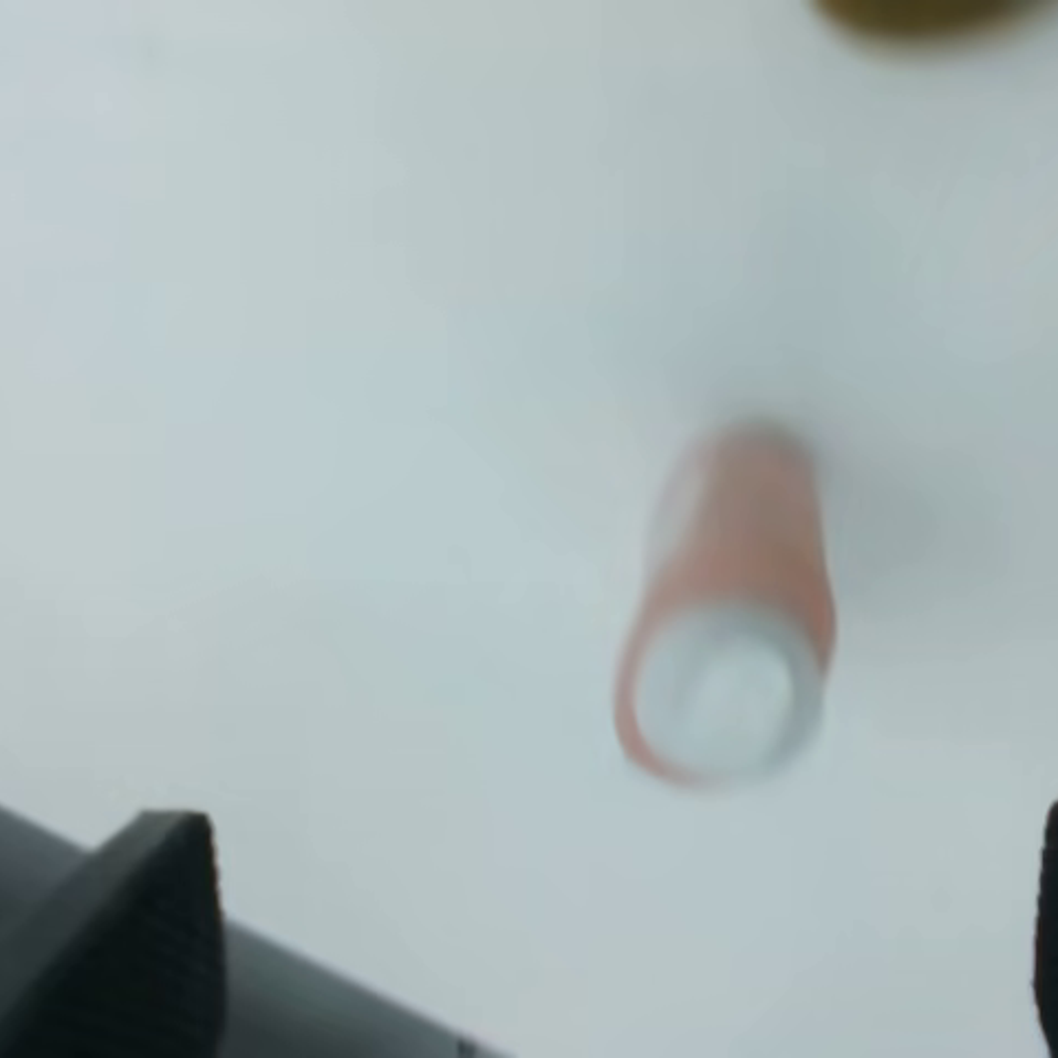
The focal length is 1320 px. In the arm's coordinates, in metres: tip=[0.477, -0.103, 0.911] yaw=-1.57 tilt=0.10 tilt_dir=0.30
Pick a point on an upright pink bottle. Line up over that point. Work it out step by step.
Upright pink bottle: pixel (730, 607)
Spot straight below the gripper: (627, 437)
Offset right in the image ≈ 0.015 m
Offset up in the image ≈ -0.002 m
Image right, in the arm's axes = (cos(yaw), sin(yaw)) = (cos(-1.57), sin(-1.57)) = (0.001, -1.000)
Image up, in the arm's axes = (-sin(yaw), cos(yaw)) = (1.000, 0.001)
Move = offset right * image right + offset up * image up = 0.015 * (0.001, -1.000) + (-0.002) * (1.000, 0.001) = (-0.002, -0.015) m
Target = tip + move = (0.477, -0.103) + (-0.002, -0.015) = (0.475, -0.118) m
Distance to move = sqrt((-0.002)^2 + (-0.015)^2) = 0.015 m
Already lined up (within 0.02 m)? 0.015 < 0.02, so yes
